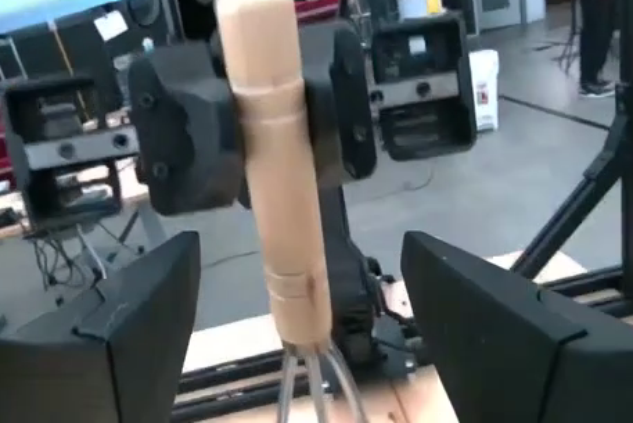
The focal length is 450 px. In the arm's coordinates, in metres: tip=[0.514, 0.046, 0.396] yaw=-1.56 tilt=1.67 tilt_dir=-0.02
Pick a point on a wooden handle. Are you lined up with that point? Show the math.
Wooden handle: pixel (252, 2)
Going straight down, the gripper lands at: (305, 255)
Error right in the picture ≈ 0.003 m
Error up in the picture ≈ -0.006 m, after correcting for the viewing angle (in raw pixels, the point is above the landing spot)
Picture right, in the arm's axes = (cos(yaw), sin(yaw)) = (cos(-1.56), sin(-1.56)) = (0.011, -1.000)
Picture up, in the arm's axes = (-sin(yaw), cos(yaw)) = (1.000, 0.011)
Move = error right * picture right + error up * picture up = 0.003 * (0.011, -1.000) + (-0.006) * (1.000, 0.011) = (-0.006, -0.003) m
New position = tip + move = (0.514, 0.046) + (-0.006, -0.003) = (0.508, 0.043) m
Distance to move = sqrt((-0.006)^2 + (-0.003)^2) = 0.007 m
Lined up (within 0.02 m)? 0.007 < 0.02, so yes
